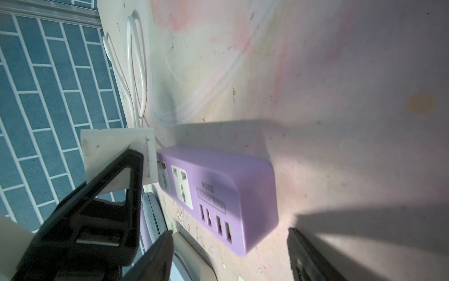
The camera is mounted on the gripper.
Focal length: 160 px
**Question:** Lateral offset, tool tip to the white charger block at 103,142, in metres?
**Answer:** left by 0.096 metres

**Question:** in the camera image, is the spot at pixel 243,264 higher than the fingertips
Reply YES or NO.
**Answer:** NO

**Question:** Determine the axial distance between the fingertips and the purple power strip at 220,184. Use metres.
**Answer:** 0.008 metres

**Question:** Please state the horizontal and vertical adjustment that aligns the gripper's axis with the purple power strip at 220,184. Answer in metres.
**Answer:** left by 0.004 metres and up by 0.029 metres

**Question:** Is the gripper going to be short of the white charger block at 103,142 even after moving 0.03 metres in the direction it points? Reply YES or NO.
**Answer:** YES

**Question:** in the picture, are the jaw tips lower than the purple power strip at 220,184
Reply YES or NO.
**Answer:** YES

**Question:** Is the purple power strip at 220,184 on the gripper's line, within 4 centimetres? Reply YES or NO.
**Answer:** YES

